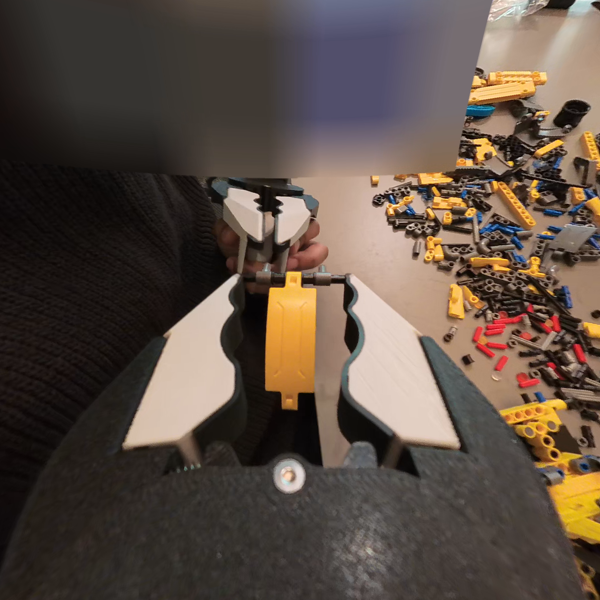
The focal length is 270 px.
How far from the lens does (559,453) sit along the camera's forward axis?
183mm

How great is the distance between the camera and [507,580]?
40 mm

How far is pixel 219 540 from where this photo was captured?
43 mm

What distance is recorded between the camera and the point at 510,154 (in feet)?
1.186

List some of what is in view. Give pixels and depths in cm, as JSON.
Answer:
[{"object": "dark knit sweater", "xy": [76, 296], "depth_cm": 16.6}, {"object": "hanging yellow curved panel", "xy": [290, 342], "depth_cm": 12.9}, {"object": "black axle", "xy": [309, 279], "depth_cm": 14.6}]

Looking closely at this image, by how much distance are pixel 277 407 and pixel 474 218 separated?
307 mm

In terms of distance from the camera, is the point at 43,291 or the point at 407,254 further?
the point at 407,254

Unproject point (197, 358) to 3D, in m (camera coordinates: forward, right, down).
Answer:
(0.083, -0.032, 0.018)

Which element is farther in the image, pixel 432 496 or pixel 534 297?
pixel 534 297

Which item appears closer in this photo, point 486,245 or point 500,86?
point 486,245

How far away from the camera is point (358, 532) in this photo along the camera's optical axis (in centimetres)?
4.4

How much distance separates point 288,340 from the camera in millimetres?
129

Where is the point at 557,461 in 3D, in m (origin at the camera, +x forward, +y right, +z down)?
(0.181, 0.169, 0.107)

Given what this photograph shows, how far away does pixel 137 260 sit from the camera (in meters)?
0.201

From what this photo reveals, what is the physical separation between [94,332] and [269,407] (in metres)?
0.161

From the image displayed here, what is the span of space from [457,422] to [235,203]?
0.178m

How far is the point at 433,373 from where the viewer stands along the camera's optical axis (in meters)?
0.080

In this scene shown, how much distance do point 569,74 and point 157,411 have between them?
0.687 metres
